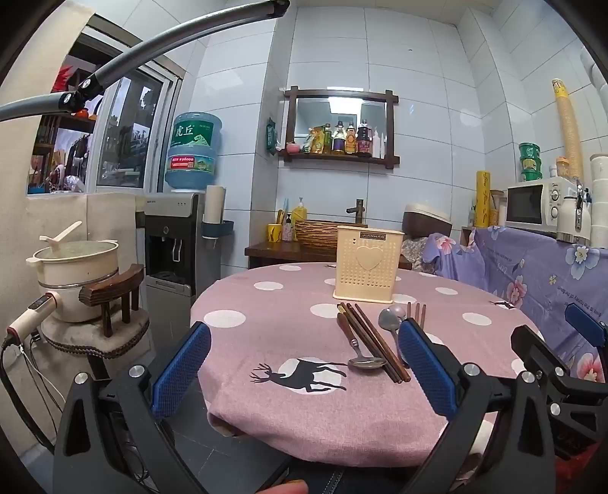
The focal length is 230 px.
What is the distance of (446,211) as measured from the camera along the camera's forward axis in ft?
4.350

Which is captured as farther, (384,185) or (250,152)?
(384,185)

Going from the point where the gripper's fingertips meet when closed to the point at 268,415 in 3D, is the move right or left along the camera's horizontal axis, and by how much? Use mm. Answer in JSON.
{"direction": "left", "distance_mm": 32}

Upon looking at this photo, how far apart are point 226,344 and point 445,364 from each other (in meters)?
0.279

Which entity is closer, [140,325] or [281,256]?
[140,325]

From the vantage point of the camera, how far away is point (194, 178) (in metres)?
0.968

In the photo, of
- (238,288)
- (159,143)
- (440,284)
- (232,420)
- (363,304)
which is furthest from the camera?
(159,143)

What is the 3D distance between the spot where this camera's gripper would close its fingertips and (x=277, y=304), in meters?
0.326

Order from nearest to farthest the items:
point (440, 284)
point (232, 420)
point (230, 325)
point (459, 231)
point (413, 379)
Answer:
point (232, 420)
point (413, 379)
point (230, 325)
point (440, 284)
point (459, 231)

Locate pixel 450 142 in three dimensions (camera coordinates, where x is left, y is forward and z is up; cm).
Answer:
(-100.6, 123.3, 77.6)

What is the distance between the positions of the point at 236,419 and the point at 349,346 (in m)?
0.183

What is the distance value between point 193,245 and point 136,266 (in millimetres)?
421

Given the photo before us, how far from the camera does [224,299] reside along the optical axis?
1.469ft

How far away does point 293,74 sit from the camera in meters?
1.337

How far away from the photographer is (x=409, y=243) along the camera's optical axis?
1222mm

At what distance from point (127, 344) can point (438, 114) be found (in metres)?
1.983

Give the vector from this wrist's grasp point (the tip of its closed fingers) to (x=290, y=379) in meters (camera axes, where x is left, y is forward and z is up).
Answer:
(0.014, 0.096, -0.100)

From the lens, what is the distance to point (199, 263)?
100.1cm

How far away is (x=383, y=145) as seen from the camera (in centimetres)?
129.7

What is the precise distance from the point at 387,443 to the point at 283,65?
6.077 feet

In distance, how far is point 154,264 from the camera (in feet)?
3.247

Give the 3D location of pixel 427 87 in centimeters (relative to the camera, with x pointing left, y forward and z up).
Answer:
(-89.1, 117.8, 120.9)

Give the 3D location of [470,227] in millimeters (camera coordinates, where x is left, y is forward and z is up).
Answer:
(-1059, 1201, 178)

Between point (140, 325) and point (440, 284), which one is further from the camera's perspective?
point (440, 284)

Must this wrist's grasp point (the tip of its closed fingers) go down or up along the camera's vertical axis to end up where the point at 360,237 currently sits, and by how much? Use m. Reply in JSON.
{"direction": "up", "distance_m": 0.070}

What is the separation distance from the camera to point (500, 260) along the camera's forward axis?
0.828 meters

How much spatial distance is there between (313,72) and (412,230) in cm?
131.0
